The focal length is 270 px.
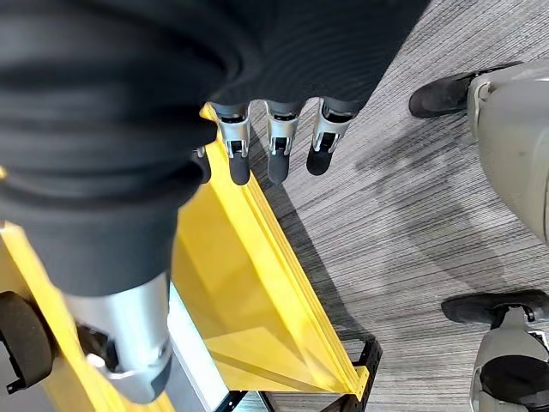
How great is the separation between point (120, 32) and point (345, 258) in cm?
72.2

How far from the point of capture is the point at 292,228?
0.773 m

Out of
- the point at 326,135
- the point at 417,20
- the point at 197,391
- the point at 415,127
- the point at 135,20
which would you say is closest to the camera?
the point at 135,20

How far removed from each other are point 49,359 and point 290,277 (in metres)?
0.405

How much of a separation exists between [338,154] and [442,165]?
0.687 ft

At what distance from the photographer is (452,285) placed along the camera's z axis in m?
0.587

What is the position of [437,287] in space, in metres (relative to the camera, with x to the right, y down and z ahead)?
(0.390, 0.152, 0.605)

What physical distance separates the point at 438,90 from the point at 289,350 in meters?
0.611

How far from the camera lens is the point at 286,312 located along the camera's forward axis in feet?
1.974

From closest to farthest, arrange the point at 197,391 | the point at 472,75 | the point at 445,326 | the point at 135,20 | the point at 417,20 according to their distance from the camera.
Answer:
the point at 135,20 < the point at 417,20 < the point at 472,75 < the point at 445,326 < the point at 197,391

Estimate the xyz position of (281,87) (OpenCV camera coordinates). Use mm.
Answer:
(6, -38, 78)

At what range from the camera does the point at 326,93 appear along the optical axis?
86 millimetres

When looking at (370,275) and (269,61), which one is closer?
(269,61)

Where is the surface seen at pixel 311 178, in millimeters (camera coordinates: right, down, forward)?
(130, -105, 698)

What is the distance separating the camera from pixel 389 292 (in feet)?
2.185

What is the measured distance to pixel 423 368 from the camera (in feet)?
2.214

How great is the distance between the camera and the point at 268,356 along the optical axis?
0.680 m

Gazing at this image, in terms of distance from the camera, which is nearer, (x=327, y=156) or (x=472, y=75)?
(x=327, y=156)

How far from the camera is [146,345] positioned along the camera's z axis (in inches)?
2.87

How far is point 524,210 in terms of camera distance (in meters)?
0.172

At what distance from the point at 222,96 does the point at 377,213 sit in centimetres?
62.0

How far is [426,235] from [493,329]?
7.92 inches

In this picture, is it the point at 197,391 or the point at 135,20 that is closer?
the point at 135,20
